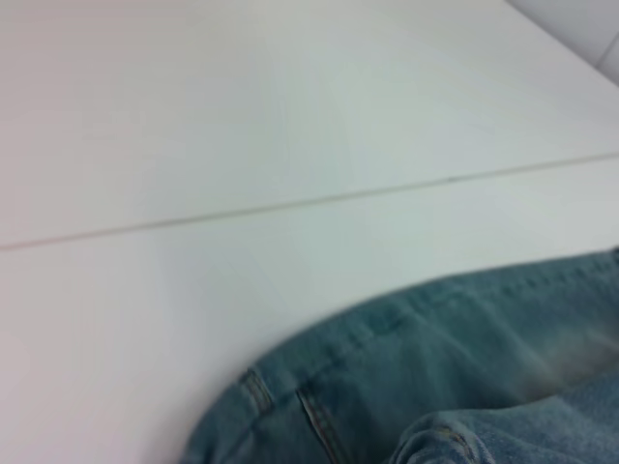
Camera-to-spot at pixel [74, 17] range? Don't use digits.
five hundred fifty-seven millimetres
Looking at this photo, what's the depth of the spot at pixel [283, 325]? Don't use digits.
three hundred sixty-six millimetres
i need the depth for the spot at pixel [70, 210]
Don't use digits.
three hundred eighty-three millimetres
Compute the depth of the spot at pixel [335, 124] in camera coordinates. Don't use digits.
five hundred sixty-one millimetres
